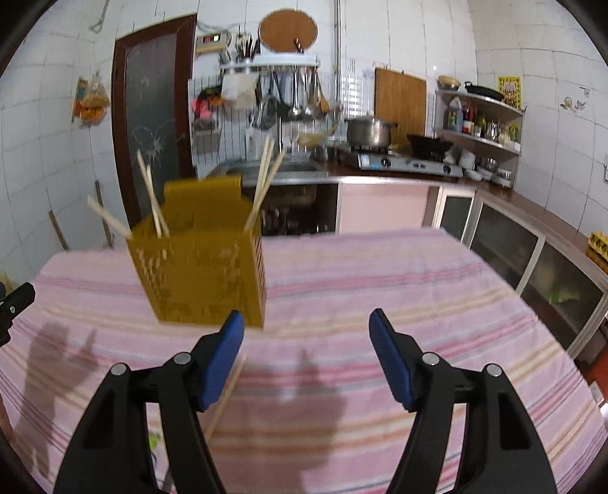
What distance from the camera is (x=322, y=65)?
3.854 feet

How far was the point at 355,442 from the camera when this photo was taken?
0.493 feet

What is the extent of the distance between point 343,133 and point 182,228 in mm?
1397

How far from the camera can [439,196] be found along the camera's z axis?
112.3 cm

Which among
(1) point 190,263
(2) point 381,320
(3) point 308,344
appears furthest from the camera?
(3) point 308,344

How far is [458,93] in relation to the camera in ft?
3.838

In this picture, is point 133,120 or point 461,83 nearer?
point 133,120

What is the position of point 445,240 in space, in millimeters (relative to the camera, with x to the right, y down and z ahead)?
(314, -15, 457)

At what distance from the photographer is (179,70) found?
103.6 centimetres

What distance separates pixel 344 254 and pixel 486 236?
4.219ft

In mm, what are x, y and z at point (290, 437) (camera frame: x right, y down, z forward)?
(-12, 168, 157)

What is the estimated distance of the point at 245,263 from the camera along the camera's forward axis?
0.234 meters

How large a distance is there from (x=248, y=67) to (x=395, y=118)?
103.9 centimetres

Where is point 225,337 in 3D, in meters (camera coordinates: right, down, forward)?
(-0.033, 0.038, 0.090)

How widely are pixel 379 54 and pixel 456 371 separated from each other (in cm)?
183.2

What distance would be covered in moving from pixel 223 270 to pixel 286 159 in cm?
126.2

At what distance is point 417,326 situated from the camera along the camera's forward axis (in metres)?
0.266

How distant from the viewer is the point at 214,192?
10.72 inches

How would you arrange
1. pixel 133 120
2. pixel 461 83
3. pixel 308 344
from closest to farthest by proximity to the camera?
pixel 308 344, pixel 133 120, pixel 461 83

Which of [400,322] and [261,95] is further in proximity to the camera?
[261,95]

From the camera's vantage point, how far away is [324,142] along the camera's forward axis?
1.408 metres

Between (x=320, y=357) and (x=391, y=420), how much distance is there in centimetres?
10.5

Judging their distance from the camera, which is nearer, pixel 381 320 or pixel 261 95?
pixel 381 320
